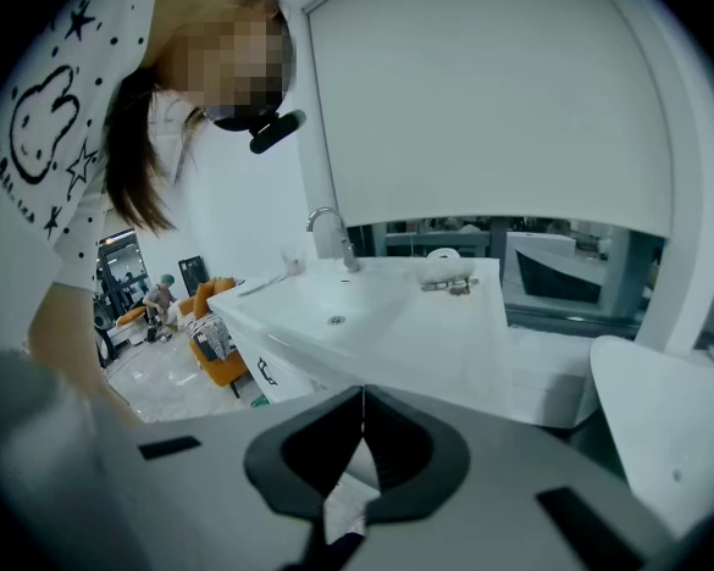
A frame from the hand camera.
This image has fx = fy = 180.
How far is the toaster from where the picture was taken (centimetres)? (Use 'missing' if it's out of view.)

missing

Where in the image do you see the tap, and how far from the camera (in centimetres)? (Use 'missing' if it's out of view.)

x=350, y=261, 65.0 centimetres

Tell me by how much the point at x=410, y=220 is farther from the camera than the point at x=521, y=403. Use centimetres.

30.6 centimetres.

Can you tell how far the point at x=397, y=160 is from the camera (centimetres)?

64.8 centimetres.

